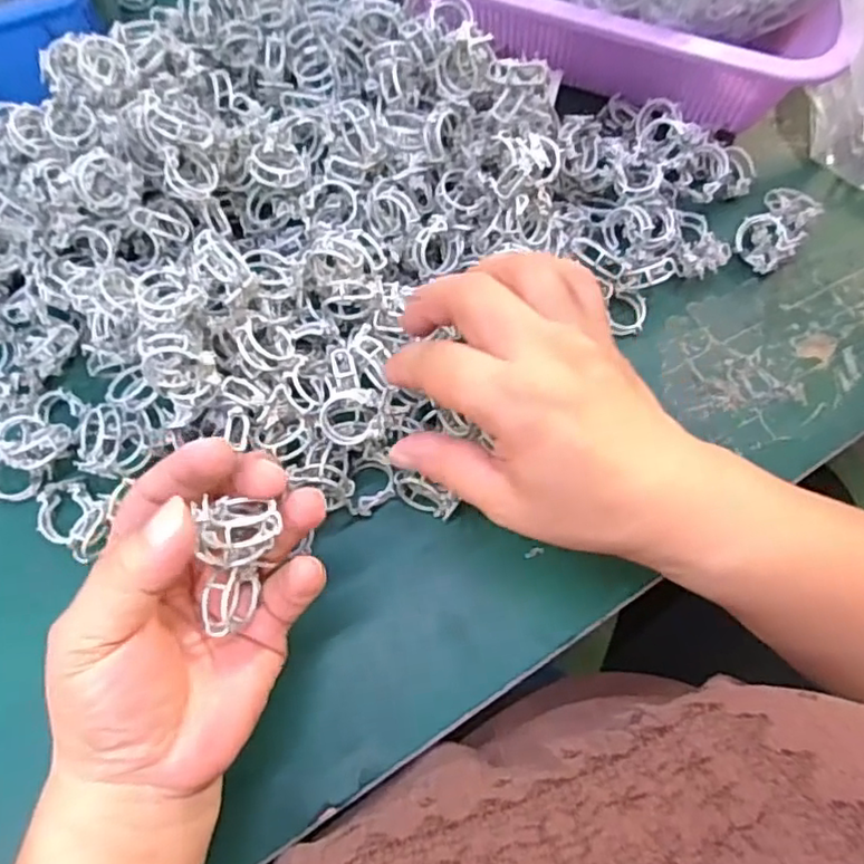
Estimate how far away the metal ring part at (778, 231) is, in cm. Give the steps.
Edge pixels: (805, 194), (746, 264)
Physical span ≈ 5.0 cm
Span in pixels = √((805 − 746)² + (264 − 194)²) = 92 px
Focal length ≈ 680 px
Depth = focal length × physical span / span in pixels = 680 × 5.0 / 92 = 37.0 cm
